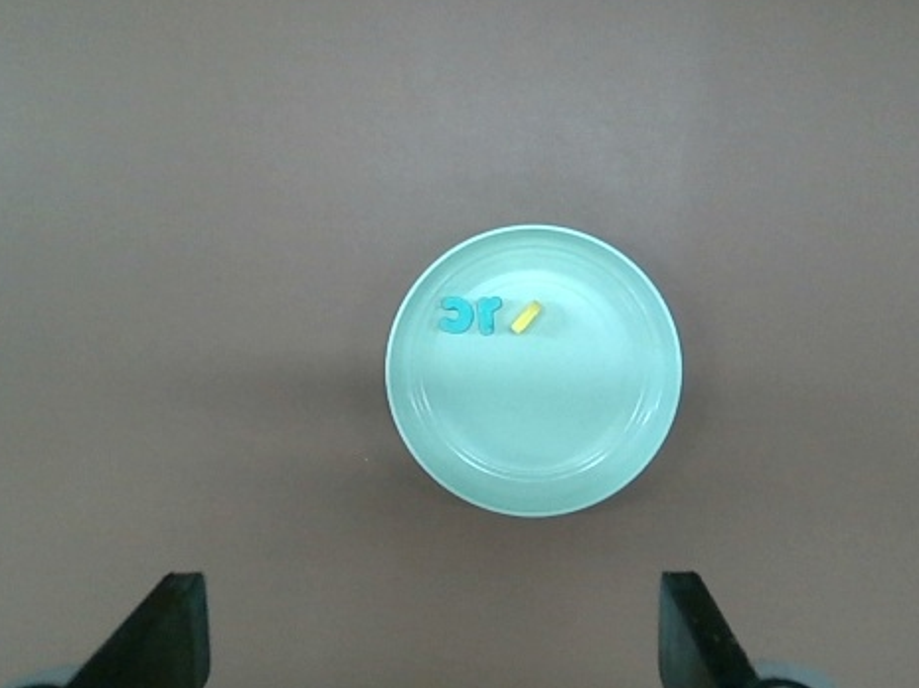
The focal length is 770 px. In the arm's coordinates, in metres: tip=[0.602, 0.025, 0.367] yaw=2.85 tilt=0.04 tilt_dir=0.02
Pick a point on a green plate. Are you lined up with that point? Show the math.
Green plate: at (538, 420)
Where the gripper would land: (492, 335)
Offset right in the image: about 0.030 m
Offset up in the image: about -0.060 m
Image right, in the arm's axes = (cos(yaw), sin(yaw)) = (cos(2.85), sin(2.85)) = (-0.958, 0.287)
Image up, in the arm's axes = (-sin(yaw), cos(yaw)) = (-0.287, -0.958)
Move = offset right * image right + offset up * image up = 0.030 * (-0.958, 0.287) + (-0.060) * (-0.287, -0.958) = (-0.012, 0.066) m
New position = tip + move = (0.602, 0.025) + (-0.012, 0.066) = (0.590, 0.091) m
Distance to move = sqrt((-0.012)^2 + 0.066^2) = 0.067 m
Lined up (within 0.02 m)? 0.067 >= 0.02, so no
